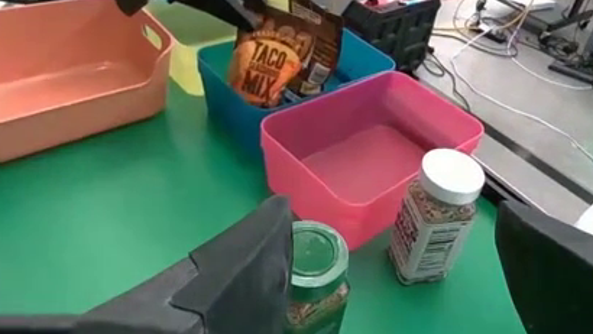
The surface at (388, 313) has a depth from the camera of 14.0 inches.
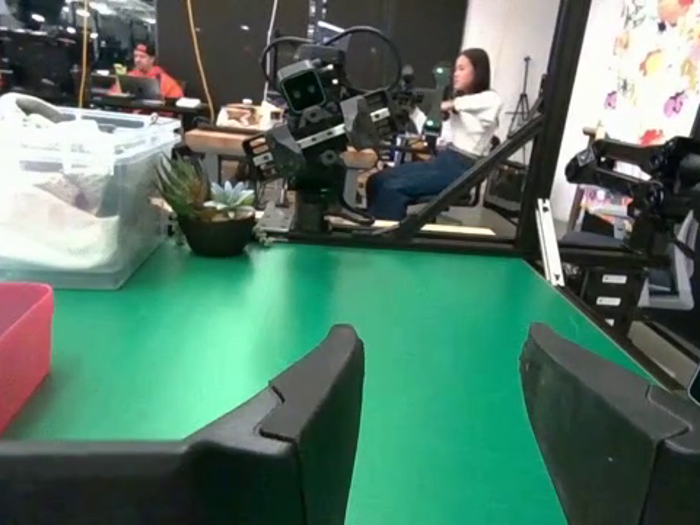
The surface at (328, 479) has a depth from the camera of 2.9 inches.
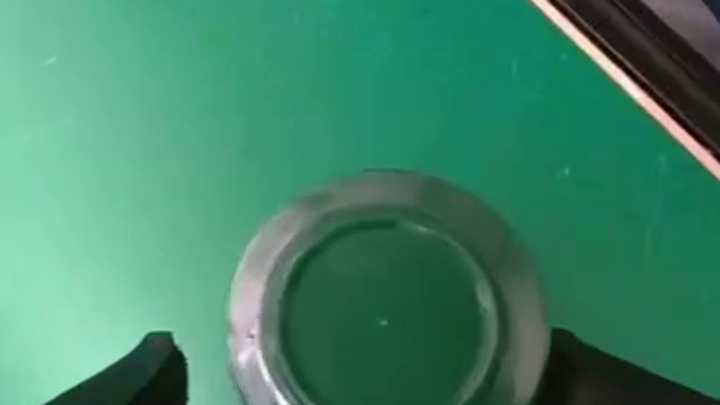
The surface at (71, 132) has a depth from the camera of 8.5 inches.
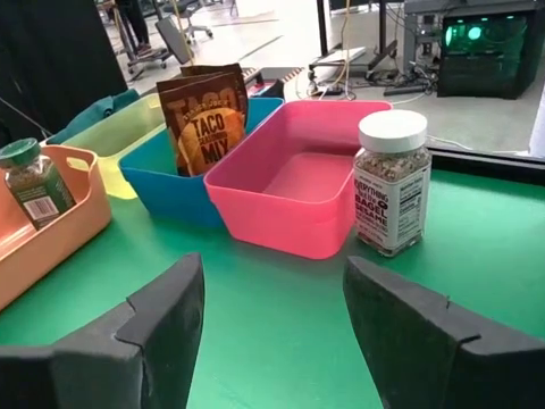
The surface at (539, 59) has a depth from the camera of 96.6 inches.
